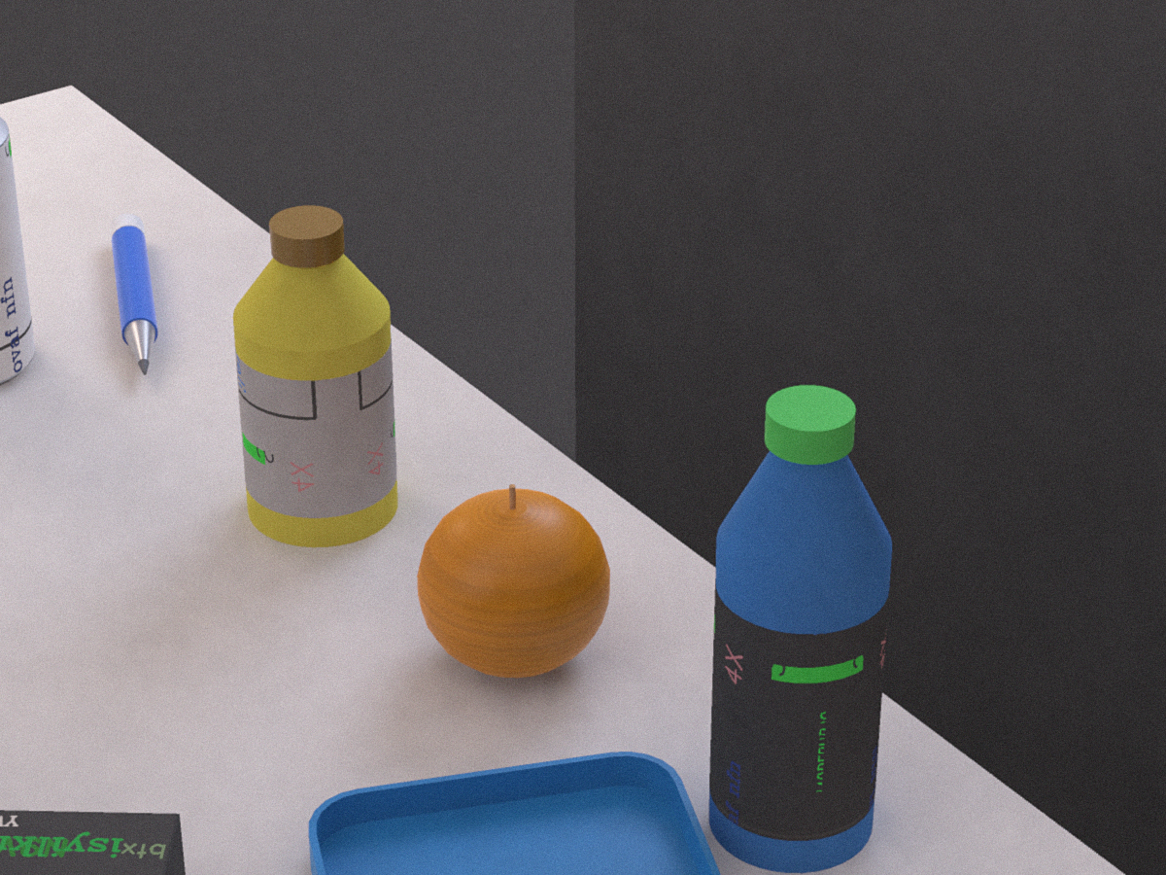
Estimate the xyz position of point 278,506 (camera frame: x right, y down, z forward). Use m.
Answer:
(-0.128, 0.029, 1.176)

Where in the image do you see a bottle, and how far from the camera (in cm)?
(799, 646), 95.1 cm

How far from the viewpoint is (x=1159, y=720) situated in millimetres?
1527

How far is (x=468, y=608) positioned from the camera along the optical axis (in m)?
1.065

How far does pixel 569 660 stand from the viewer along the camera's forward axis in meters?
1.113

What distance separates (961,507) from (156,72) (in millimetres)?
1661

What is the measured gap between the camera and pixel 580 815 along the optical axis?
102.7 centimetres

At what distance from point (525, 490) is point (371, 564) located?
104mm

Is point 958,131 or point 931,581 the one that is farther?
point 931,581

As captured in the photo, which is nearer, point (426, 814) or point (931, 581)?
point (426, 814)

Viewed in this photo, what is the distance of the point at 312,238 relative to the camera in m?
1.125

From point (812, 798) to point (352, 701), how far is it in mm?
202

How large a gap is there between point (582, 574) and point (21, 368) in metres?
0.356

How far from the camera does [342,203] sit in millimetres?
2792

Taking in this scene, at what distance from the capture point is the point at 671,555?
46.32 inches

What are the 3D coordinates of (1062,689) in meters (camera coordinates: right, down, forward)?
(0.273, 0.144, 1.589)

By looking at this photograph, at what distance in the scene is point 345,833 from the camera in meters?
1.018

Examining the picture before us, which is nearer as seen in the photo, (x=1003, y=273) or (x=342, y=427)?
(x=342, y=427)
